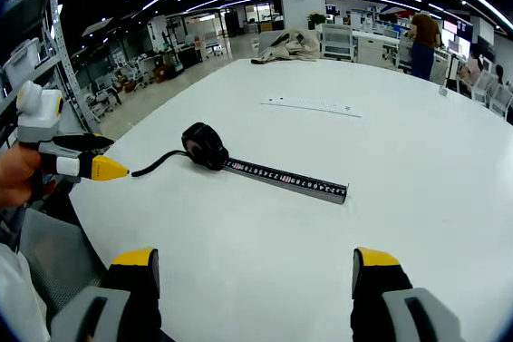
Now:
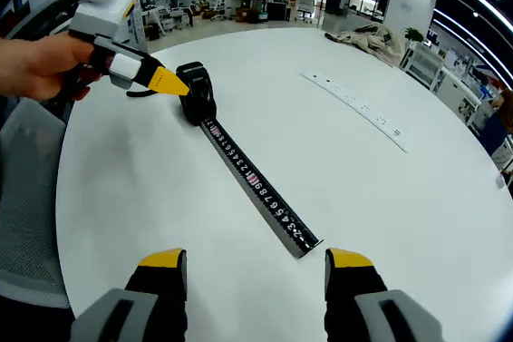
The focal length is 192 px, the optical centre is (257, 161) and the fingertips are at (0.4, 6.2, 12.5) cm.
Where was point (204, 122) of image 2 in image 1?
[225, 165]
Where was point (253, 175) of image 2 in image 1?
[285, 177]
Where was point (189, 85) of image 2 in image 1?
[205, 142]
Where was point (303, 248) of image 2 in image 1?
[342, 194]
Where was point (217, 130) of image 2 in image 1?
[238, 165]
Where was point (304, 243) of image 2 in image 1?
[341, 191]
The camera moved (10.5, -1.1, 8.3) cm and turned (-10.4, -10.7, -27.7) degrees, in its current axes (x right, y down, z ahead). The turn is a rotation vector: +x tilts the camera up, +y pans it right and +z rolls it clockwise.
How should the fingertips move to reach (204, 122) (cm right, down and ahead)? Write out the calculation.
In image 1: (225, 165)
Lens distortion: small
Corrected for the turn = (225, 165) rotated by (10.4, 10.7, 27.7) degrees = (270, 124)
Disparity in x = 270 - 204 = 66 px
Pixels from centre = 270 - 257 = 13 px
Depth = (focal length * move right - pixels from centre * move ahead) / disparity = (192 * 10.5 - 13 * 8.3) / 66 = (2016 - 107.9) / 66 = 1908.1 / 66 = 28.9 cm
Right of the camera ≈ -8.3 cm
Down from the camera ≈ -6.0 cm
Offset = (right, down, depth) - fingertips = (-8.3, -6.0, 28.9) - (0.4, 6.2, 12.5) = (-8.7, -12.2, 16.4) cm
If I closed now, would that point be between the fingertips? no
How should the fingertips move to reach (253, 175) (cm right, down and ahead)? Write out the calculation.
In image 1: (285, 177)
Lens distortion: small
Corrected for the turn = (285, 177) rotated by (10.4, 10.7, 27.7) degrees = (319, 164)
Disparity in x = 319 - 253 = 66 px
Pixels from centre = 319 - 257 = 62 px
Depth = (focal length * move right - pixels from centre * move ahead) / disparity = (192 * 10.5 - 62 * 8.3) / 66 = (2016 - 514.6) / 66 = 1501.4 / 66 = 22.7 cm
Right of the camera = (x - centre x) * depth / focal length = (253 - 257) * 22.7 / 192 = -0.5 cm
Down from the camera = (y - centre y) * depth / focal length = (175 - 161) * 22.7 / 192 = 1.7 cm
Offset = (right, down, depth) - fingertips = (-0.5, 1.7, 22.7) - (0.4, 6.2, 12.5) = (-0.9, -4.5, 10.2) cm
If I closed now, would that point be between the fingertips? no
